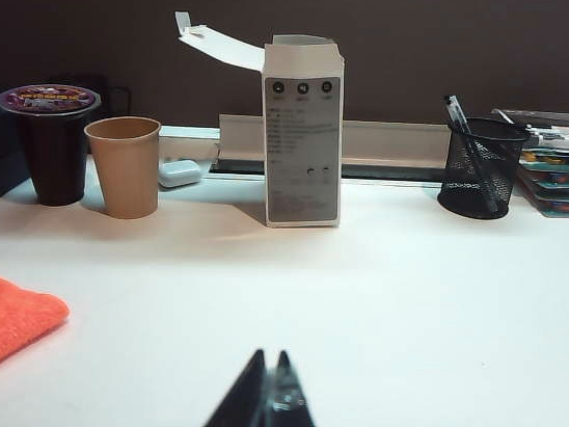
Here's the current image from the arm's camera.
What depth does the camera see the orange cloth at (11,314) at? Tell me briefly.
339mm, roughly.
Give the lateral move that would center the gripper on the orange cloth at (11,314). Tell me briefly.
Roughly 211mm to the left for the orange cloth at (11,314).
